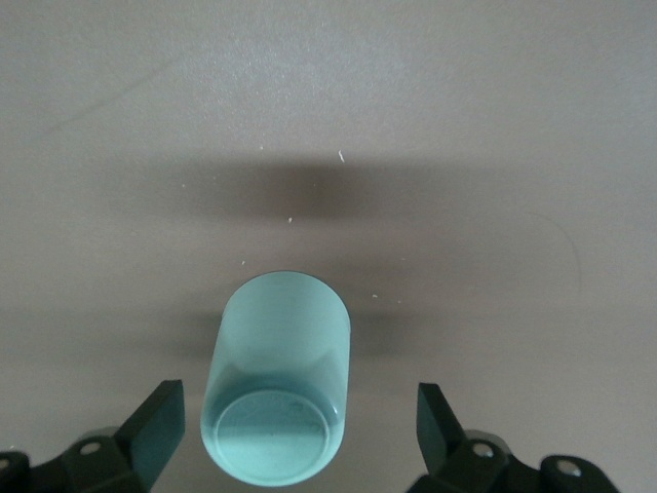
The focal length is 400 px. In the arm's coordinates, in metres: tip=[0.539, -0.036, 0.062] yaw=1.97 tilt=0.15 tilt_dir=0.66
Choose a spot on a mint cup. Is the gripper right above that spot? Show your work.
Mint cup: pixel (277, 381)
Spot straight below the gripper: (304, 392)
Gap right in the image ≈ -0.010 m
Gap up in the image ≈ 0.015 m
Image right, in the arm's axes = (cos(yaw), sin(yaw)) = (cos(1.97), sin(1.97)) = (-0.389, 0.921)
Image up, in the arm's axes = (-sin(yaw), cos(yaw)) = (-0.921, -0.389)
Move = gap right * image right + gap up * image up = -0.010 * (-0.389, 0.921) + 0.015 * (-0.921, -0.389) = (-0.010, -0.015) m
Goal = tip + move = (0.539, -0.036) + (-0.010, -0.015) = (0.529, -0.051) m
Distance to move = sqrt((-0.010)^2 + (-0.015)^2) = 0.018 m
Lined up (within 0.02 m)? 0.018 < 0.02, so yes
